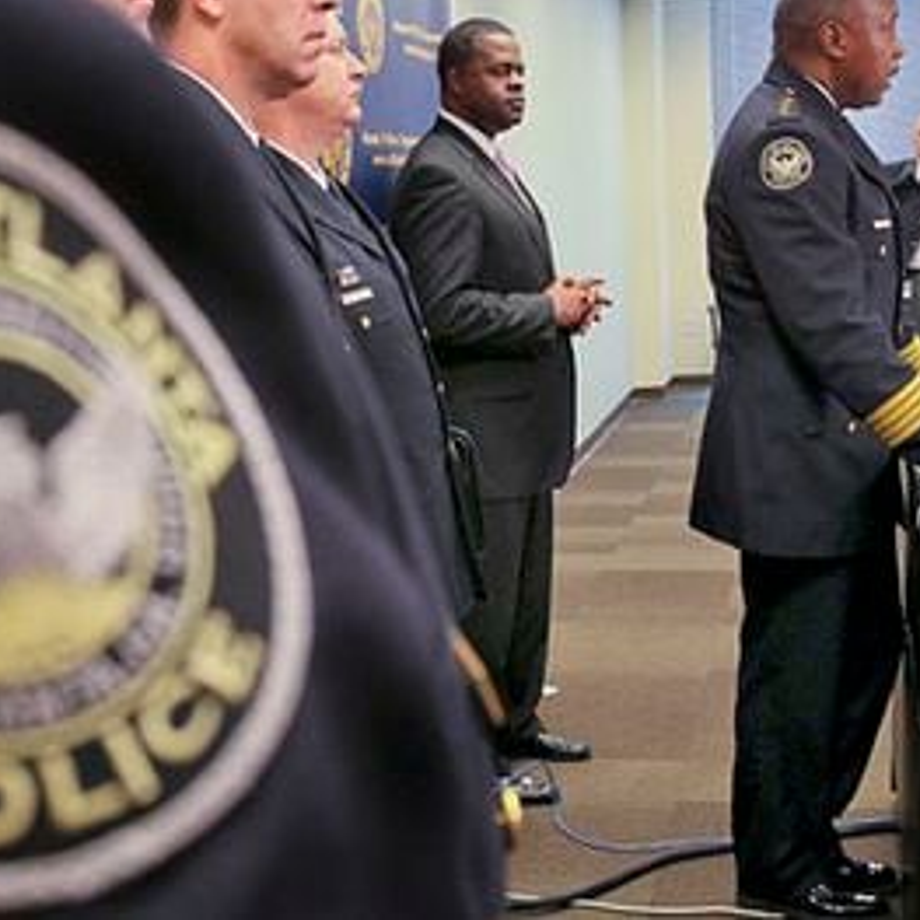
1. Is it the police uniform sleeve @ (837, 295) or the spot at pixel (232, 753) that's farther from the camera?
The police uniform sleeve @ (837, 295)
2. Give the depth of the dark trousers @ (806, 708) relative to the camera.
4.24 metres
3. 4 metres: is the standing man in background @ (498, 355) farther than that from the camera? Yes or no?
Yes
